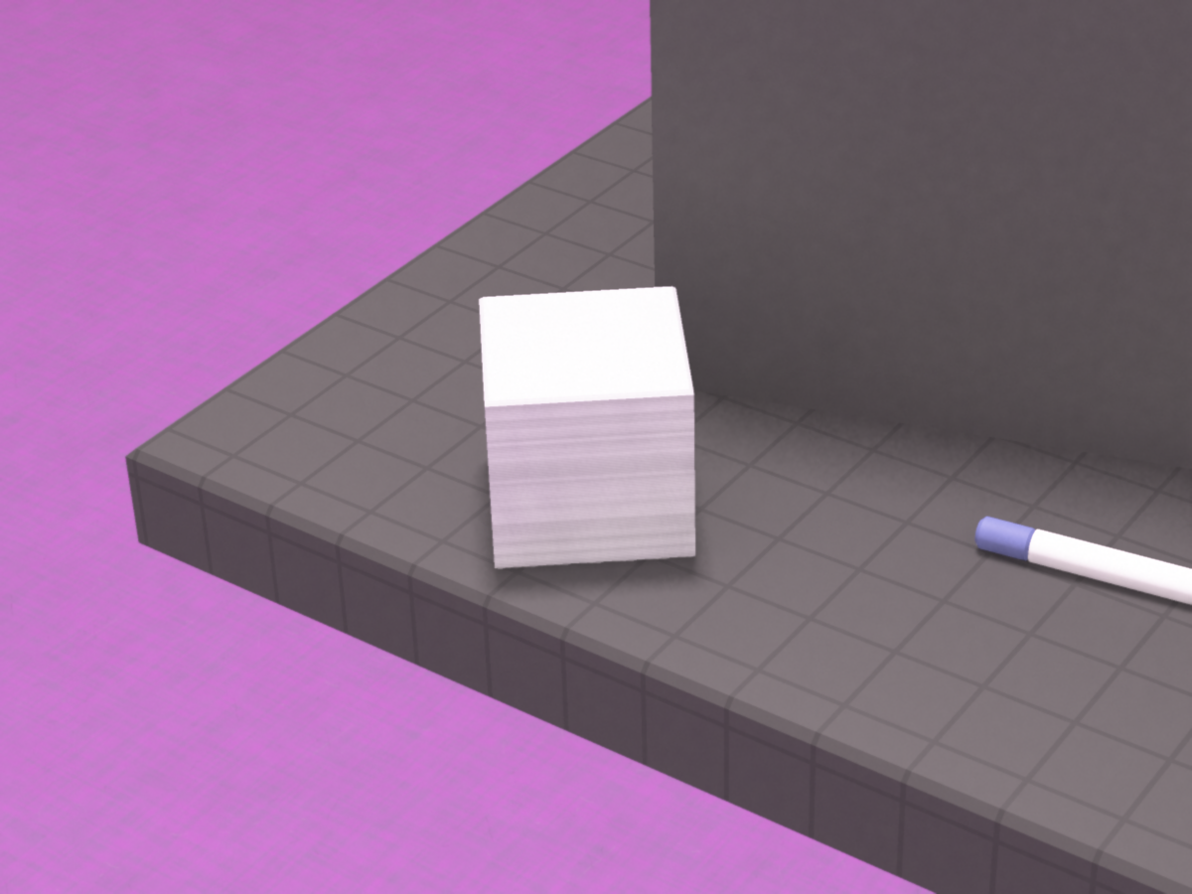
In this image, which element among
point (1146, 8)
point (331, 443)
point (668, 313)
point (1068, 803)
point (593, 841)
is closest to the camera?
point (1068, 803)

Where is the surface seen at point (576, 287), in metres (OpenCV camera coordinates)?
(-0.005, -0.042, 0.697)

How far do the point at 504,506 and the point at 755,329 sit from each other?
3.54 inches

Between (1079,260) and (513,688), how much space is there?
0.161 m

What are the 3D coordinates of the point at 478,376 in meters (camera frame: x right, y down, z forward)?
(-0.030, -0.018, 0.662)

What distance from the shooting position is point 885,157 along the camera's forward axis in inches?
23.66

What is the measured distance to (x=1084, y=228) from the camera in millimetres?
595

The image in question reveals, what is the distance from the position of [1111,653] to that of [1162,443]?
0.074m

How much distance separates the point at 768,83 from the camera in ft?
1.969

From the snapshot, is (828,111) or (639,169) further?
(639,169)

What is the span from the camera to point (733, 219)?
2.044 feet

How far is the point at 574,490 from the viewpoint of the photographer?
58.3cm

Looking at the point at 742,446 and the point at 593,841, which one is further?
the point at 593,841

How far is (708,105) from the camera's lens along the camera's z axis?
0.608 m

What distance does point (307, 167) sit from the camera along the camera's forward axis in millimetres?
2304

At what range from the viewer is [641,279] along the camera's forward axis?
69.9 centimetres

